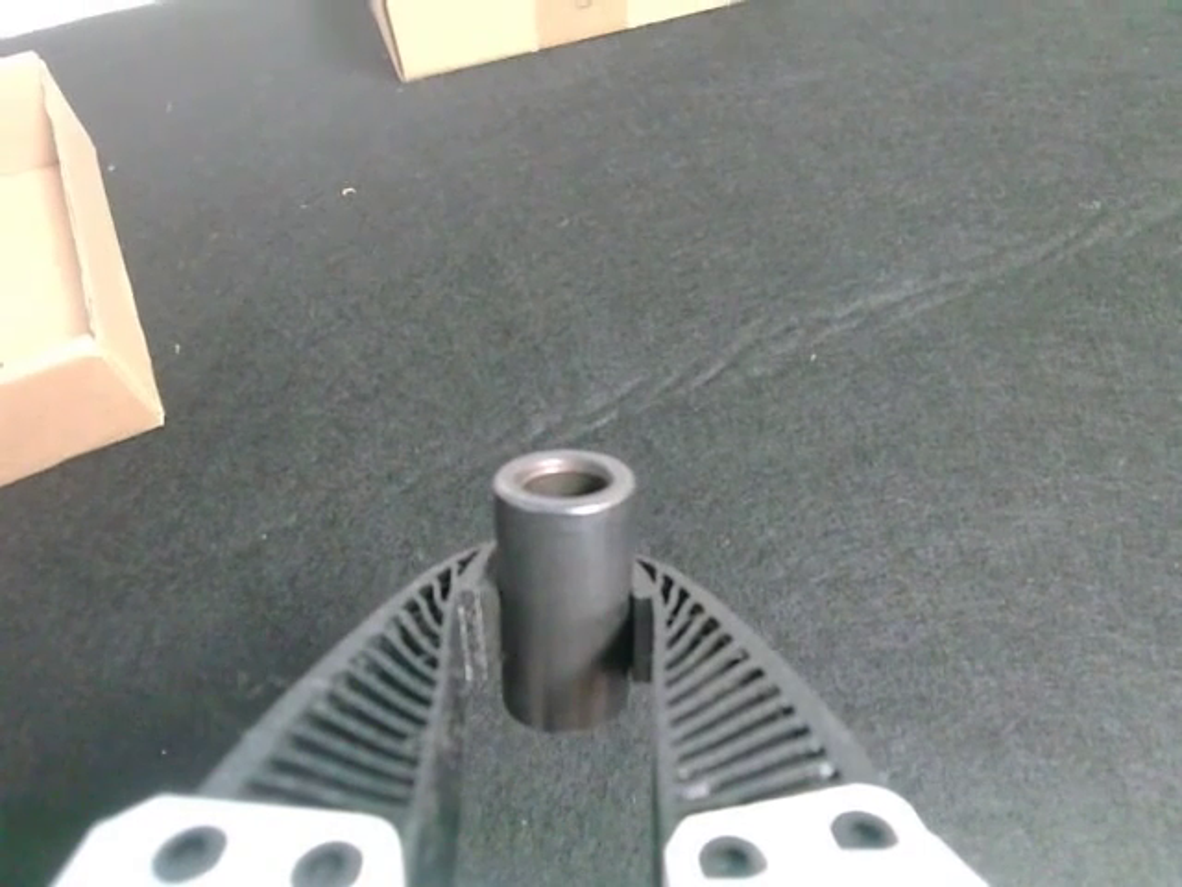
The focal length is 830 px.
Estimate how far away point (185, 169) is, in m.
0.329
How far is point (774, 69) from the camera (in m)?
0.360
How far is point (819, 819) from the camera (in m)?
0.076
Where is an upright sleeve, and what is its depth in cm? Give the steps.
Pixel: (564, 536)
Edge pixels: (497, 591), (630, 591)
Apparent span = 630 − 497 = 133 px
Actual span ≈ 1.9 cm
Distance = focal length × actual span / apparent span = 830 × 1.9 / 133 = 11.9 cm
